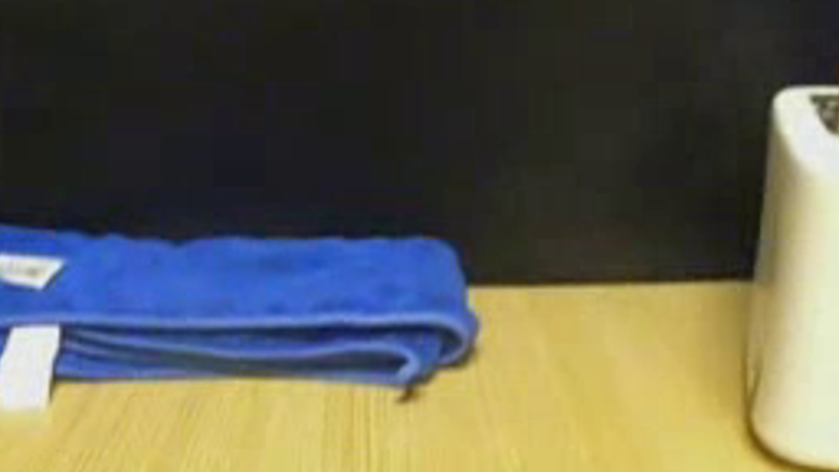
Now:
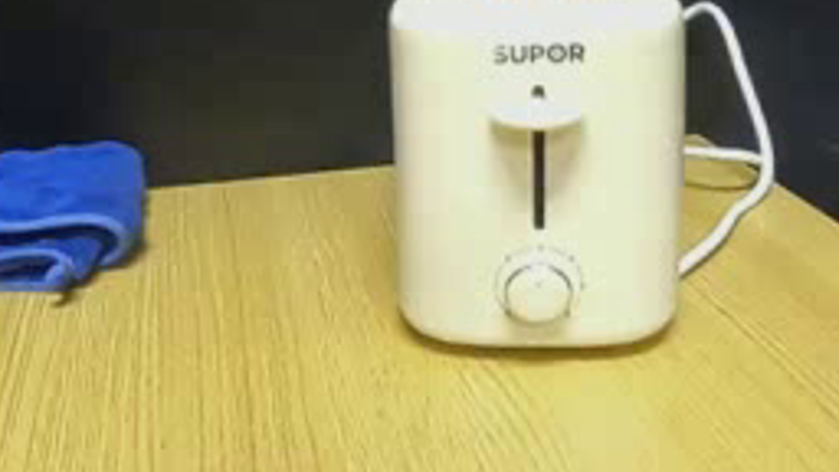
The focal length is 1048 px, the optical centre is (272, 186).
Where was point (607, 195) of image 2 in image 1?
out of view
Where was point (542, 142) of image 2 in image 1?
out of view
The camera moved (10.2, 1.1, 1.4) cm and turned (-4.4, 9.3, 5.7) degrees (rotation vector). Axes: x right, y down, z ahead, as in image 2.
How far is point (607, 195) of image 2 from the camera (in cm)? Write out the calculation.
In image 1: out of view, so can't triangulate
Depth by eye ~ 39.2 cm
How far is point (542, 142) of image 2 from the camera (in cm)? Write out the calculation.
In image 1: out of view, so can't triangulate
Depth by eye ~ 39.1 cm
